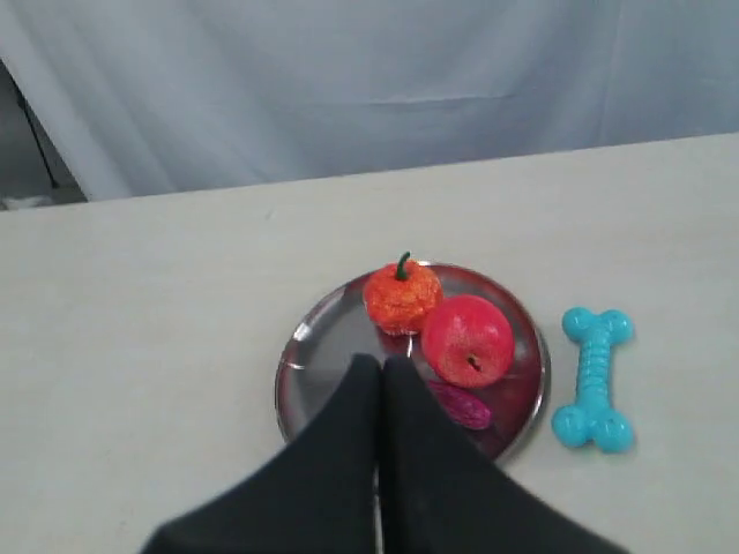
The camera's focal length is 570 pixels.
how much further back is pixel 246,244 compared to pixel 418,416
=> Depth difference is 67.8 centimetres.
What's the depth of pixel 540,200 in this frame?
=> Its depth is about 68.4 centimetres.
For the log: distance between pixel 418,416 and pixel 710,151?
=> I get 71.6 centimetres.
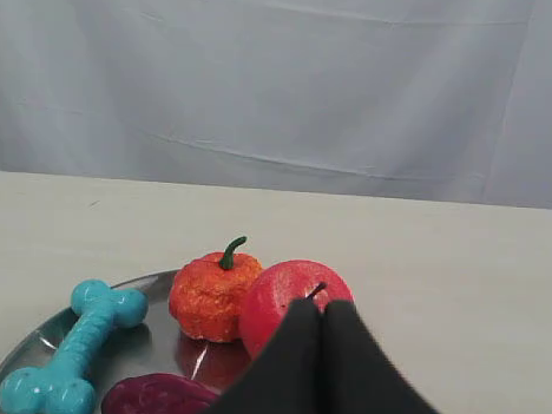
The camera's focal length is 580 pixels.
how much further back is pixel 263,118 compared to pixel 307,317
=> Depth difference is 96.5 centimetres.
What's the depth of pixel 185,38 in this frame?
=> Its depth is about 103.1 centimetres.
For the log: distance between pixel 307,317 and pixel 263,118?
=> I get 98.3 centimetres.
